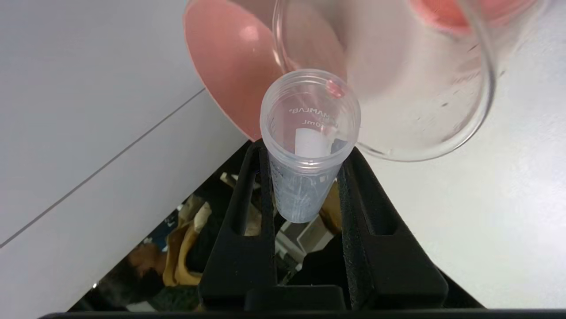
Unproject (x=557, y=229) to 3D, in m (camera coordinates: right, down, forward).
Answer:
(0.208, 0.054, 0.212)

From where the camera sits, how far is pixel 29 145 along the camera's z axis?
0.260 meters

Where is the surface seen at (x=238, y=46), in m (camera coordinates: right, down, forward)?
(-0.040, -0.106, 0.272)

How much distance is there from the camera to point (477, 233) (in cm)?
27.5

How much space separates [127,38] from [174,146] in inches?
9.15

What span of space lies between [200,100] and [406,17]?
13.39 inches

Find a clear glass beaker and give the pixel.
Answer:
[420, 110]

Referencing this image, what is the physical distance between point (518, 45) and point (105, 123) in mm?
363

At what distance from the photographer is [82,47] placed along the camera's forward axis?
24.0 centimetres

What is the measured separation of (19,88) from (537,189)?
15.56 inches

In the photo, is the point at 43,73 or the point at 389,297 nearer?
the point at 389,297

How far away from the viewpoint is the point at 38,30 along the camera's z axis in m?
0.206

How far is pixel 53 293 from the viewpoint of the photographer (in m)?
0.471

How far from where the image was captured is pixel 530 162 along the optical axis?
0.627 feet

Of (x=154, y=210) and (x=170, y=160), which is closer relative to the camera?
(x=170, y=160)

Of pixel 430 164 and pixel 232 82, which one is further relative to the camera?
pixel 232 82

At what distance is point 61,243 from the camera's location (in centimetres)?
39.2

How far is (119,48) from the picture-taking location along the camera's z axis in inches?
10.61
